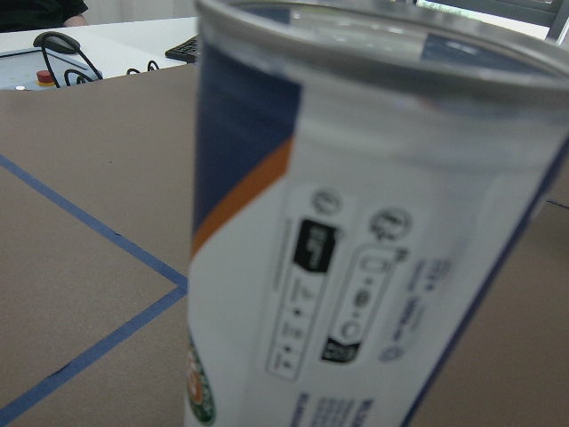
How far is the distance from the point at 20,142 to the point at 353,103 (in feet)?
1.512

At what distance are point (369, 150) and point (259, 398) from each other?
67 mm

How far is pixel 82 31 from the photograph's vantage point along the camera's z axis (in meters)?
1.188

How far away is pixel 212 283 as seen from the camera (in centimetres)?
10.2

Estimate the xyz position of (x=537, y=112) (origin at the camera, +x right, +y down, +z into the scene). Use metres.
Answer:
(0.056, -0.023, 0.091)

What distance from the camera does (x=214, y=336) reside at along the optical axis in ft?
0.350

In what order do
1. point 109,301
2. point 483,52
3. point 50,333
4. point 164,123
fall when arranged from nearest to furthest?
point 483,52 < point 50,333 < point 109,301 < point 164,123

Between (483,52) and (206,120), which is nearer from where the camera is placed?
(206,120)

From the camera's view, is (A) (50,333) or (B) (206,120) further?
(A) (50,333)

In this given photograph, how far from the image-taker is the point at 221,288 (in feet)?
0.330

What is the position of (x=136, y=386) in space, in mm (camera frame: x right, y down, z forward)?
(-84, 97, 233)

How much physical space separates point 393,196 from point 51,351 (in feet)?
0.786

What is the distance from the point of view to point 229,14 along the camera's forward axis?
86mm

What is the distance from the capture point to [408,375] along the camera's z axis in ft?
0.424

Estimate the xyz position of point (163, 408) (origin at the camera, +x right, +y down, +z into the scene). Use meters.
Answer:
(-0.066, 0.106, 0.225)

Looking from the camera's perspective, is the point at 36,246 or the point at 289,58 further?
the point at 36,246

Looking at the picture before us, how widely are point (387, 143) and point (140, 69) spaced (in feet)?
3.375

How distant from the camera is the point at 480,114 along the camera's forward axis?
0.274 ft

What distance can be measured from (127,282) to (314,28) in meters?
0.223

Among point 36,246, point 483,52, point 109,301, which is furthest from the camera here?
point 36,246

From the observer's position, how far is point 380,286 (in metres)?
0.094

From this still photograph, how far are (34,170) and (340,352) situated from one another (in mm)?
397

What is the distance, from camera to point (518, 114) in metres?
0.089
